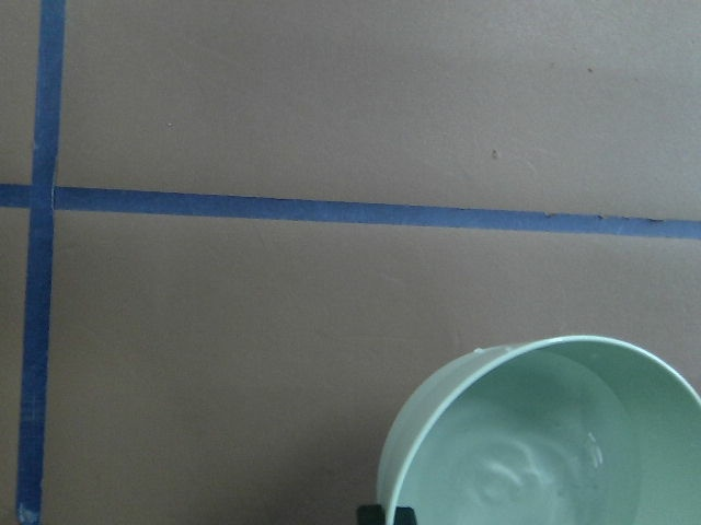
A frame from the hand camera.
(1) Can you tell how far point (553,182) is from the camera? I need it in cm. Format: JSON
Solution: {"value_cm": 25.7}
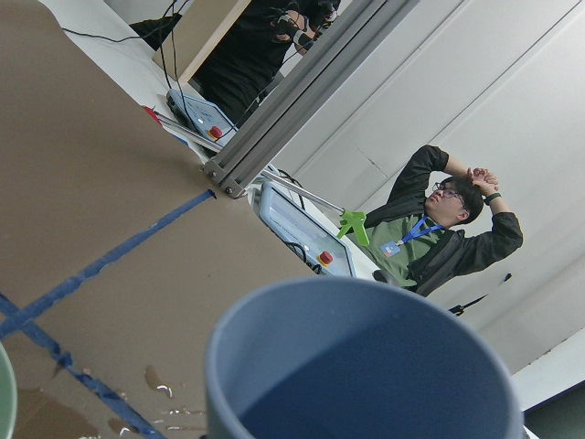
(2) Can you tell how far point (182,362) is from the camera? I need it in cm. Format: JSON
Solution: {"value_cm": 32.8}
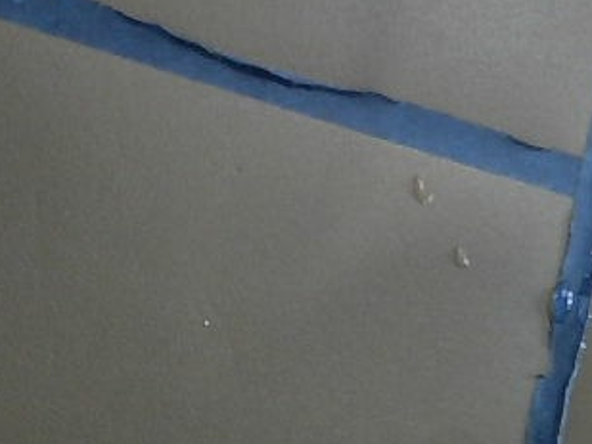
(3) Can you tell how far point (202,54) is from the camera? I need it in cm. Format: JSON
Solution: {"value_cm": 19.4}
